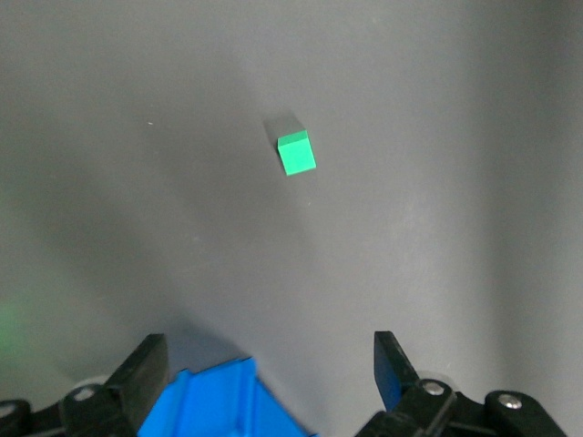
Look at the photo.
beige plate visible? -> no
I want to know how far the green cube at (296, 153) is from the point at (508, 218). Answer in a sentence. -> The direct distance between the green cube at (296, 153) and the point at (508, 218) works out to 0.31 meters.
